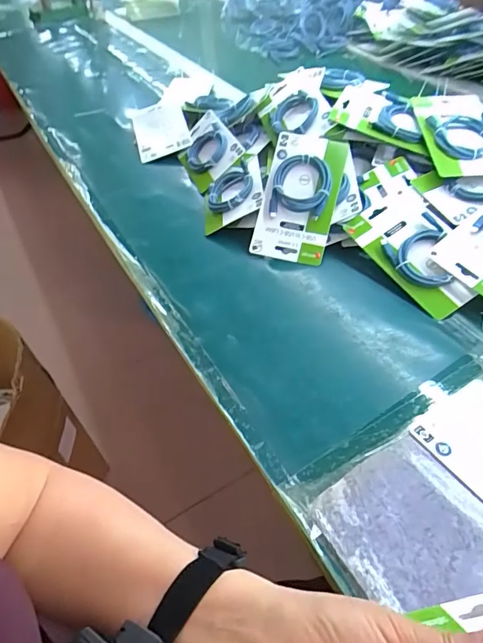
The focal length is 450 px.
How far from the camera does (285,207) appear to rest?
24.24 inches

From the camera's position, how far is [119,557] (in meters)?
0.284

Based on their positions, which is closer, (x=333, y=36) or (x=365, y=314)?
(x=365, y=314)

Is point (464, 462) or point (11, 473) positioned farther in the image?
point (464, 462)

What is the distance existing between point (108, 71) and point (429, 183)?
0.964 meters

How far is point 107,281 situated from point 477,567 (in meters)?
1.816

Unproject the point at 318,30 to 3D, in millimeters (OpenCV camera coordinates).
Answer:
(214, -814, 1254)

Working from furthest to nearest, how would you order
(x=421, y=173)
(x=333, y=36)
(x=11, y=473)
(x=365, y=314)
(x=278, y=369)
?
1. (x=333, y=36)
2. (x=421, y=173)
3. (x=365, y=314)
4. (x=278, y=369)
5. (x=11, y=473)

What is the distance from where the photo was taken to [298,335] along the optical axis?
51.7 cm

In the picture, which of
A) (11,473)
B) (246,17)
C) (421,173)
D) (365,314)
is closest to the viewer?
(11,473)

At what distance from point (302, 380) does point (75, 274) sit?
1.816m

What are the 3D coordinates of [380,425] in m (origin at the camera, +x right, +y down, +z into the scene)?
(0.134, 0.100, 0.432)

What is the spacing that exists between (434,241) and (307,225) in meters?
0.162

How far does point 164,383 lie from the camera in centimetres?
175.5

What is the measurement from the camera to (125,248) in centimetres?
65.8

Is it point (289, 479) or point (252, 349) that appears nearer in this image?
point (289, 479)

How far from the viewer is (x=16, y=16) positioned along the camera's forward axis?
5.149 ft

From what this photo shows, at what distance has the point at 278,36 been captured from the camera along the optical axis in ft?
4.336

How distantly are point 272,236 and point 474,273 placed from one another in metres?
0.256

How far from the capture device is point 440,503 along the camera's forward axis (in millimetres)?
376

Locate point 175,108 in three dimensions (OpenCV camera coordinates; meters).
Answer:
(-0.137, -0.441, 0.926)

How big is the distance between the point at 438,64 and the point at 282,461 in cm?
105.7

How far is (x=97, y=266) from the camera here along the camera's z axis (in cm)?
196.8
